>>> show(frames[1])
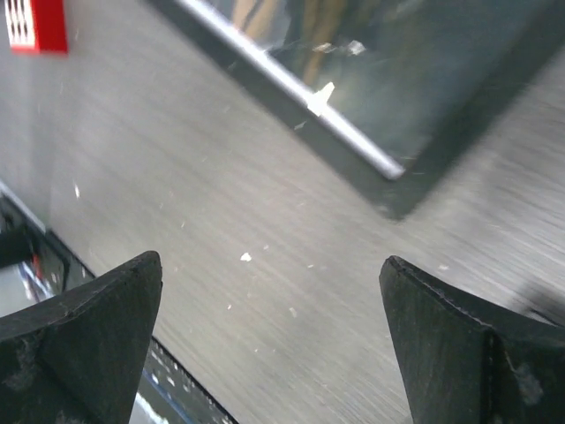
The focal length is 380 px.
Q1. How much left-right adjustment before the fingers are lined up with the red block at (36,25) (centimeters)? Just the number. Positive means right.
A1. -25.2

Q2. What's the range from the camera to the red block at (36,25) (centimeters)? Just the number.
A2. 40.0

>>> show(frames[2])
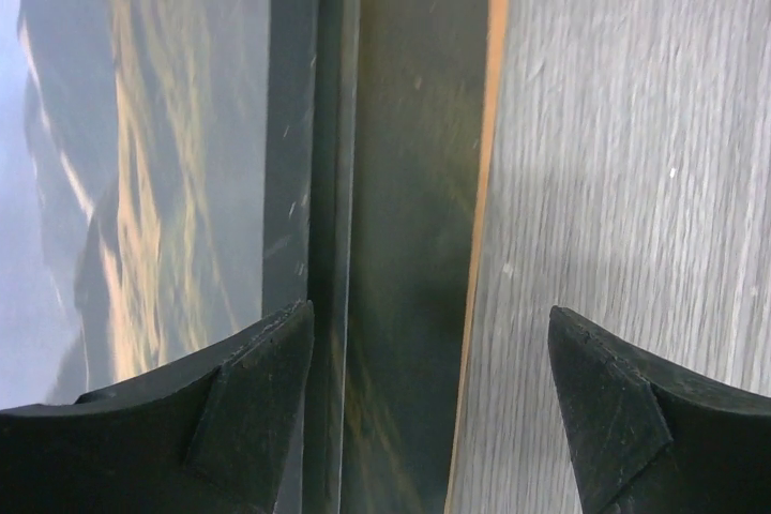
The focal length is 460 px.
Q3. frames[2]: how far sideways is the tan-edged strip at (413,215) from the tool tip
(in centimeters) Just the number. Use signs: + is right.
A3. -0.8

